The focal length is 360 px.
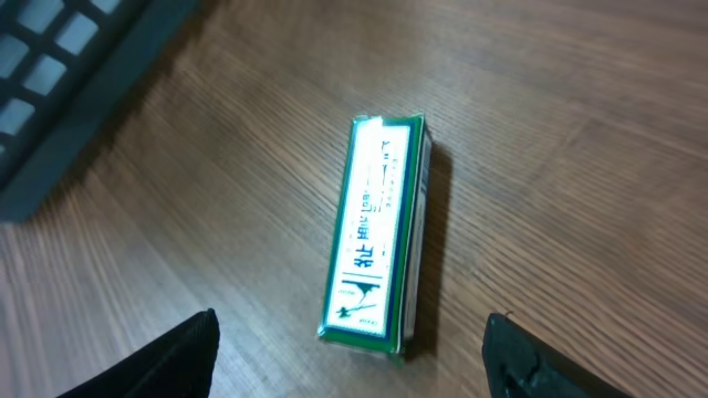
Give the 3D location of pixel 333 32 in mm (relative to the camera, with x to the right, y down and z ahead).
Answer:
(-10, -101, 218)

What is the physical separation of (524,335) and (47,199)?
0.361 m

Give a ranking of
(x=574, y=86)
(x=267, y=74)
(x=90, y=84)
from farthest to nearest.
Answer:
(x=90, y=84)
(x=267, y=74)
(x=574, y=86)

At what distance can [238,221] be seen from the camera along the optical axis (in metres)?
0.205

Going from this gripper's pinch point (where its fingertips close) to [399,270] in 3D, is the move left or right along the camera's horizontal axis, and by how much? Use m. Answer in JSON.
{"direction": "right", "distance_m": 0.018}

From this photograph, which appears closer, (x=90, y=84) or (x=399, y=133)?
(x=399, y=133)

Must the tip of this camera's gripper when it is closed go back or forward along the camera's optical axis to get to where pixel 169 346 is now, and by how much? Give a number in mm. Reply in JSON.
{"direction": "back", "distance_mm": 23}

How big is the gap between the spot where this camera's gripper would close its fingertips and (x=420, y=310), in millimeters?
65

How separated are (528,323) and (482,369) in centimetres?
2.5

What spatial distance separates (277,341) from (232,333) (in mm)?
28

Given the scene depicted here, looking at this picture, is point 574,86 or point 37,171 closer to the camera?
point 574,86

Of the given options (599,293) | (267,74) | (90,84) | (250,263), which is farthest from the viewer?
(90,84)

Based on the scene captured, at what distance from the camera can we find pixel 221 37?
0.858 ft

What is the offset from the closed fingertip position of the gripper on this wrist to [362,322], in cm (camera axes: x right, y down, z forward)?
(0.4, 1.0, 3.6)

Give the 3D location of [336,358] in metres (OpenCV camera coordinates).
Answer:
(-0.006, 0.072, 0.159)

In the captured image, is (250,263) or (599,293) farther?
(250,263)

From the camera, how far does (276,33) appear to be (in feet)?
0.784

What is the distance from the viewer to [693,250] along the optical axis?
121mm

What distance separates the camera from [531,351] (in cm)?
7.1

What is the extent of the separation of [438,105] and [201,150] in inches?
6.02

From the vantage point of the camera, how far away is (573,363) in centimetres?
6.6

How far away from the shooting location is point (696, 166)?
5.04 inches

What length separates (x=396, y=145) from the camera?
0.147 m

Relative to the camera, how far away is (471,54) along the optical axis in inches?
6.96

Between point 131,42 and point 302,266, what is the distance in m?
0.229

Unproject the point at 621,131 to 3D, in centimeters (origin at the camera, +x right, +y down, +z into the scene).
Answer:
(10.7, -2.7, 14.1)

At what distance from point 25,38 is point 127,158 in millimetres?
91
